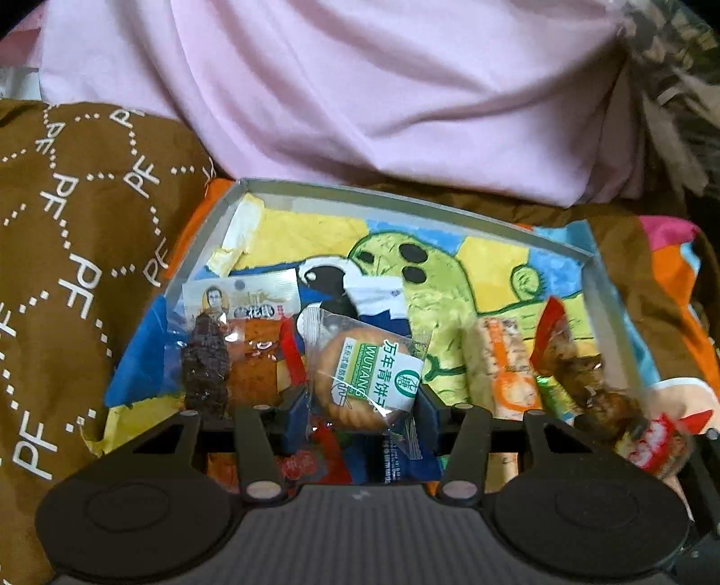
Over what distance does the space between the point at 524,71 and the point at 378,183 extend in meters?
0.230

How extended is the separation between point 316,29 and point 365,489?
0.368 meters

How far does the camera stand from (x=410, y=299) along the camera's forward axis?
0.818ft

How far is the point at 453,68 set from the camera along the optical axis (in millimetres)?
270

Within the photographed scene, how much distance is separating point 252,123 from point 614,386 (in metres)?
0.408

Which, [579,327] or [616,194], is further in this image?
[616,194]

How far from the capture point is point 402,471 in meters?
0.163

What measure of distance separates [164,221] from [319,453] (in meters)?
0.194

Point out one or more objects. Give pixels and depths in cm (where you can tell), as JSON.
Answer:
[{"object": "brown patterned cushion", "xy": [68, 270]}, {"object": "orange-striped bar", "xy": [506, 367], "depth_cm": 18.8}, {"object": "grey-rimmed snack box", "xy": [405, 205], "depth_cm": 27.3}, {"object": "dark jerky pack", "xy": [207, 360], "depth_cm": 16.5}, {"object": "clear-wrapped round biscuit packet", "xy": [365, 376]}]

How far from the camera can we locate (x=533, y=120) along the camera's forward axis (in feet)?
1.098

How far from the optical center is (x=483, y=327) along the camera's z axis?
0.671ft

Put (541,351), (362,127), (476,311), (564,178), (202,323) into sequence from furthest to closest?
(564,178), (362,127), (476,311), (541,351), (202,323)

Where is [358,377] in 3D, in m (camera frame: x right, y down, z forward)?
(-0.002, 0.028, 0.139)

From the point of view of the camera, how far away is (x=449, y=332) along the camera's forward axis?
236 mm

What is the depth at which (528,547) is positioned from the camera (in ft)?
0.131

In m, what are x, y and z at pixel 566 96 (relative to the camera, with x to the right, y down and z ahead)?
(0.278, -0.294, 0.319)

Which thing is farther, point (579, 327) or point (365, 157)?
point (365, 157)

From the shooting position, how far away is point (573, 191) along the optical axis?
1.179ft
